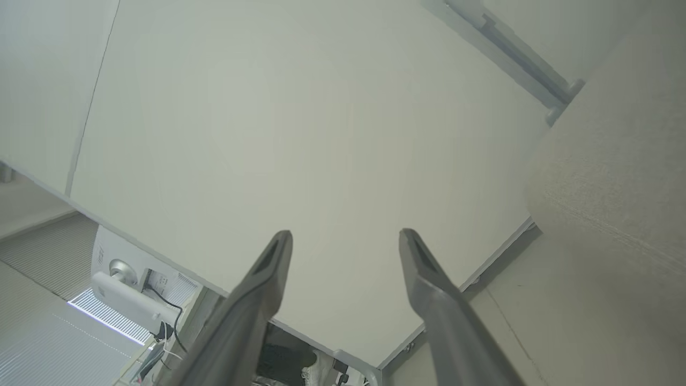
* **pixel <333, 284> camera depth:** 81.3 centimetres
* **pixel <193, 164> observed depth:** 72.6 centimetres
* **point-to-point distance pixel <333, 284>–pixel <315, 253>:** 11.5 centimetres
* **pixel <51, 32> camera depth:** 64.2 centimetres
* **Euclidean pixel <590, 365>–pixel <482, 179>:** 42.6 centimetres
